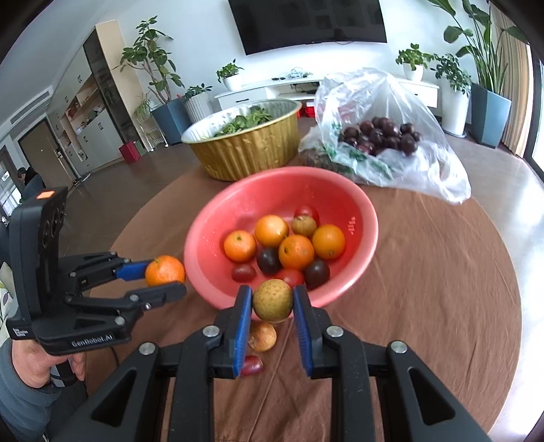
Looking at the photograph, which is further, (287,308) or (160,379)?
(287,308)

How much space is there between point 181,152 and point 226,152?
2.082 metres

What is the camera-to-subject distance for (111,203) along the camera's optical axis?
179.1 centimetres

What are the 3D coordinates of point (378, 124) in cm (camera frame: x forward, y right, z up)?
(32.7, 19.2, 17.9)

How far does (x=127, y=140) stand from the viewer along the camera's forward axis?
8.362ft

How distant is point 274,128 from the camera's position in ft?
1.073

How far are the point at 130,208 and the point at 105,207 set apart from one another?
59.2 cm

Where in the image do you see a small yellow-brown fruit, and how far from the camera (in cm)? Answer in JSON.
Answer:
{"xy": [272, 299], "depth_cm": 11.0}

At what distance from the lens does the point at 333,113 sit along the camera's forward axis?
1.005 ft

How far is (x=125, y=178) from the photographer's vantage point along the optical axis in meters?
2.151

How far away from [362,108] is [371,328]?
348 mm

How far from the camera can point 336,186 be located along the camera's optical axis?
232 mm

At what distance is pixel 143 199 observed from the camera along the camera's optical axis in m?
1.574

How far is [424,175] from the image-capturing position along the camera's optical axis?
204 millimetres

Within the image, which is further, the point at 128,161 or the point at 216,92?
the point at 128,161

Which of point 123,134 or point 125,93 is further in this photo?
point 123,134

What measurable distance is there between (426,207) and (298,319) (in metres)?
0.269

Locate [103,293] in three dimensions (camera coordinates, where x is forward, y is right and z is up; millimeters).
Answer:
(265, -288, -117)
